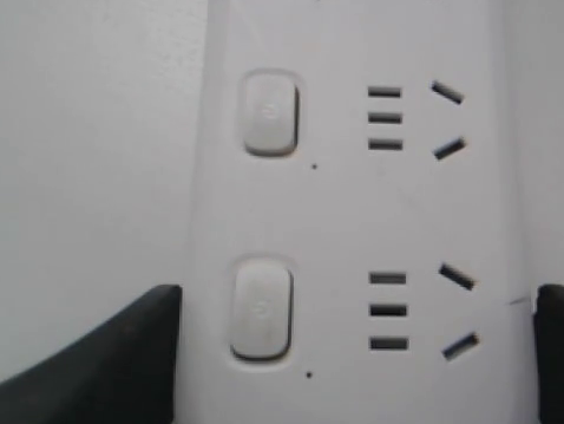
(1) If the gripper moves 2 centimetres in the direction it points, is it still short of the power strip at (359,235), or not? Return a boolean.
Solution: False
